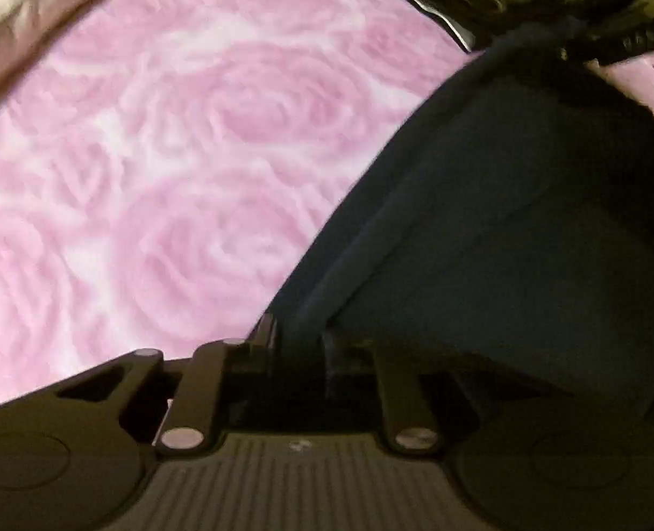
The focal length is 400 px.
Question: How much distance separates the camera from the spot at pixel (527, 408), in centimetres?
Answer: 6.8 centimetres

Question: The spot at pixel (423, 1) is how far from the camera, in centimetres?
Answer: 28.4 centimetres

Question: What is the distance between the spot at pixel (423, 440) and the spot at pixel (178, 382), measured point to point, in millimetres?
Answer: 56 millimetres

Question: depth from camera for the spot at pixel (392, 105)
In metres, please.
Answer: 0.243 metres

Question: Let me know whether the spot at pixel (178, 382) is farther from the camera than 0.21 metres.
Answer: nope

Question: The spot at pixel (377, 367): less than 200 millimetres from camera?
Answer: yep

